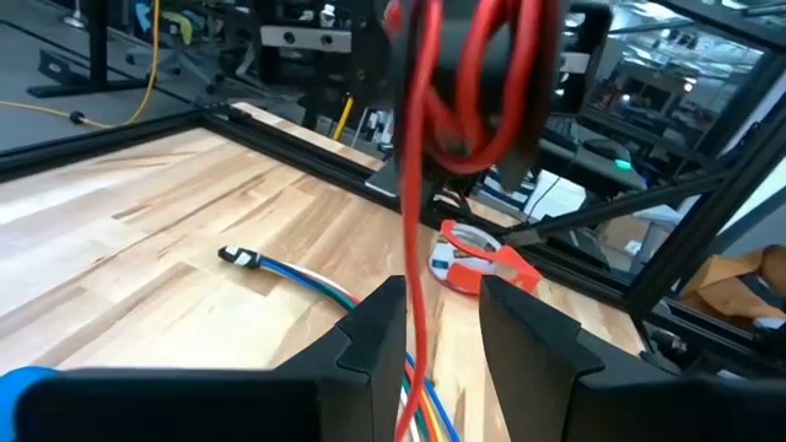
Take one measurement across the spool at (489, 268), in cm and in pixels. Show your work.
Physical size ≈ 12.9 cm
Opposite edges: (434, 246), (535, 287)
Size in pixels = √((535 − 434)² + (287 − 246)²) = 109 px
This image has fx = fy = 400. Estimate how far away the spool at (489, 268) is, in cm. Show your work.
Distance from the camera = focal length × physical size ÷ size in pixels = 400 × 12.9 ÷ 109 = 47.3 cm
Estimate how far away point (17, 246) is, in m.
0.32
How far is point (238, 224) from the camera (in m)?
0.45
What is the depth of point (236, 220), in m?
0.46
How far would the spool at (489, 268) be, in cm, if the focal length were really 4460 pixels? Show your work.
Distance from the camera = focal length × physical size ÷ size in pixels = 4460 × 12.9 ÷ 109 = 527.8 cm
